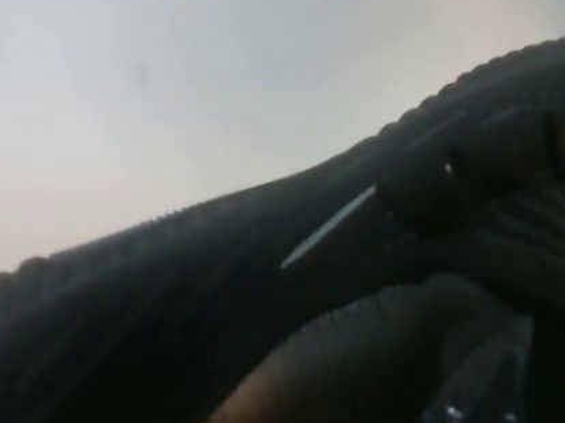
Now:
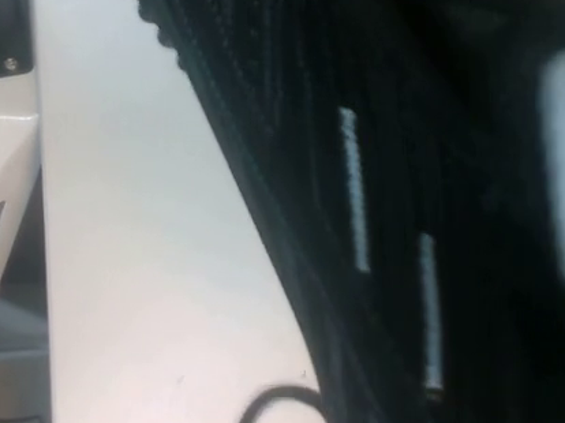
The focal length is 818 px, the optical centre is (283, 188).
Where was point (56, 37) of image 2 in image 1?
out of view
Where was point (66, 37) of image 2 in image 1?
out of view
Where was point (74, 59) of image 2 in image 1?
out of view
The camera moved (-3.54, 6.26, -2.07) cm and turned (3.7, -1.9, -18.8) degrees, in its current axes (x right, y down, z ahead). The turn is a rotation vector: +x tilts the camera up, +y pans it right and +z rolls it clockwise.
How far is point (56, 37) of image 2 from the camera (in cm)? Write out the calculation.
Match in image 1: out of view, so can't triangulate
Depth ≈ 47.0 cm
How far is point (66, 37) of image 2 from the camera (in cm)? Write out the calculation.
Match in image 1: out of view, so can't triangulate
Depth ≈ 46.9 cm
